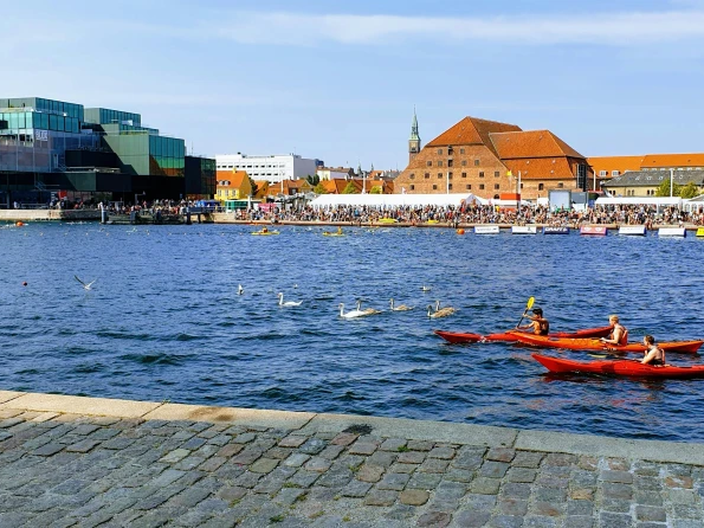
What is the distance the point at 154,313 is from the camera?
31455mm

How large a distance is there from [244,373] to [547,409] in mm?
7811

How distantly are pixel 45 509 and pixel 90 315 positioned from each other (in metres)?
24.5

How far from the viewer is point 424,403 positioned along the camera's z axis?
17.7 meters

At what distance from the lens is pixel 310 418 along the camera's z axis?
1008cm

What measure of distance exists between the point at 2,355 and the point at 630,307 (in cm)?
2322

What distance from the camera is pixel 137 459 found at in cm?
877

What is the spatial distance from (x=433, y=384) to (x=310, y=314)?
12.0 metres

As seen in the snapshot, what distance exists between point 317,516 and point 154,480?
1940 millimetres

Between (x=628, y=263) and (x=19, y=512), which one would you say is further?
(x=628, y=263)

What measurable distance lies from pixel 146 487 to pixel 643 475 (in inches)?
195

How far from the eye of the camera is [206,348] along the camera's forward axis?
947 inches

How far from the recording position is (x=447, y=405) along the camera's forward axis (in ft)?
57.3

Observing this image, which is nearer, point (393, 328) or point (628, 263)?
point (393, 328)

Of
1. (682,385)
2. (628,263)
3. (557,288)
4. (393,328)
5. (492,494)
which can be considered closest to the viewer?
(492,494)

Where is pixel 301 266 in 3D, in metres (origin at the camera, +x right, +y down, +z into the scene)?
(-3.19, 0.19, 51.16)

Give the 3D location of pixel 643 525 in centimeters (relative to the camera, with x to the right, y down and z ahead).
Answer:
(252, 226, 683)

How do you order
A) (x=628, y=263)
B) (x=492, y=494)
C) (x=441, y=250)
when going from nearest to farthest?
(x=492, y=494), (x=628, y=263), (x=441, y=250)

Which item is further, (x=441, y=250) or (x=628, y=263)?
(x=441, y=250)

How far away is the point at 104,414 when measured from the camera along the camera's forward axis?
10.4 meters

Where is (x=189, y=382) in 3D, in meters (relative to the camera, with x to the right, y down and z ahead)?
(-3.88, 2.86, 19.62)

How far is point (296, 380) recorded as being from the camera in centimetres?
1973

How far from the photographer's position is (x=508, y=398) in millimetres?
17929
